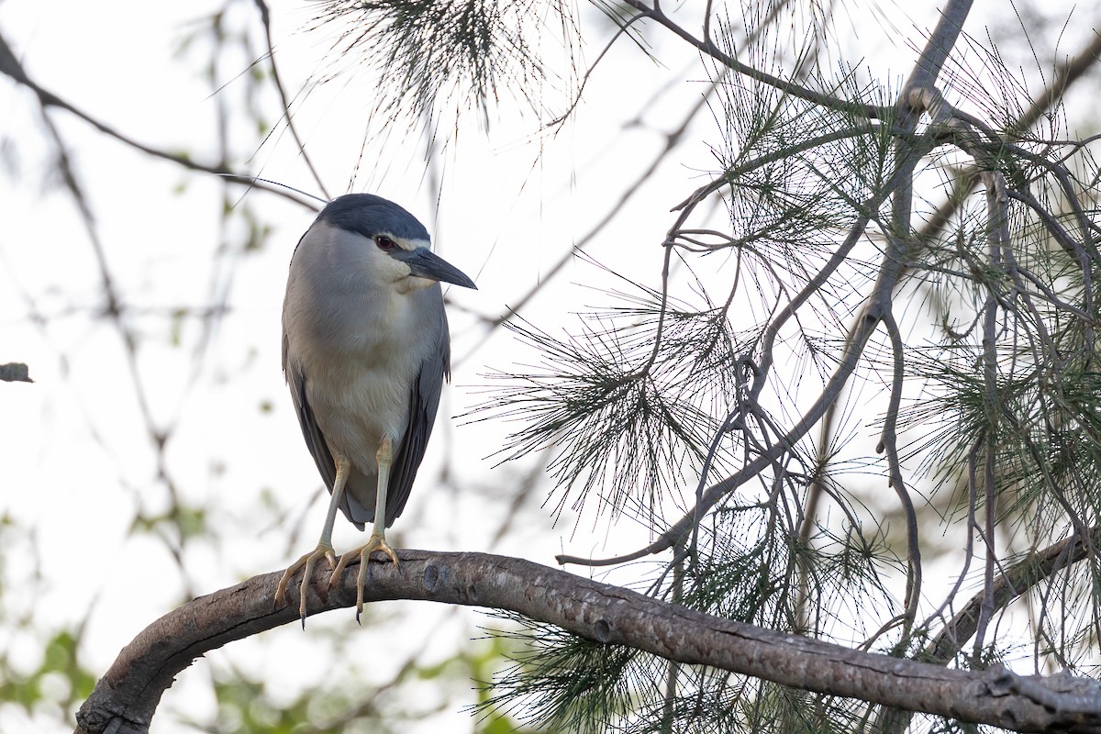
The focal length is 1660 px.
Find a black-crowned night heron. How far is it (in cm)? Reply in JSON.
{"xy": [364, 365], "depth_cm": 189.3}
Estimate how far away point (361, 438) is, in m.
1.943
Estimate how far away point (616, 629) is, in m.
1.318
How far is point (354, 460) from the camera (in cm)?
197.6
